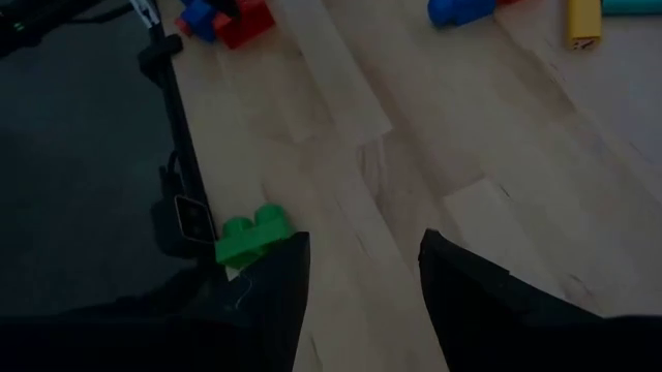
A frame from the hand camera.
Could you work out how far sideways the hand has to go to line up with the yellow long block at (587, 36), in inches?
About 8.0 in right.
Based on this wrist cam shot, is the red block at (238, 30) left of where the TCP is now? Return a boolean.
True
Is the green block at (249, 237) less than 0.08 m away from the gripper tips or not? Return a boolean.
False
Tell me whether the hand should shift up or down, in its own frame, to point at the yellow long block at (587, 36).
It's up.
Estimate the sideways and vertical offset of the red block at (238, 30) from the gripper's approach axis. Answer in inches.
To line the gripper up with the red block at (238, 30) in its own frame, it should move 4.8 in left and 3.5 in up.
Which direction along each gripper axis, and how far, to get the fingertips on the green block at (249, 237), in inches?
The gripper should go 3.2 in left, 3.2 in down and 5.9 in forward.
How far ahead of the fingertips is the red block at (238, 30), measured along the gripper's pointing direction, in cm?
Something like 32.3 cm.
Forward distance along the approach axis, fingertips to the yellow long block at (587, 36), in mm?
Around 212 mm forward.
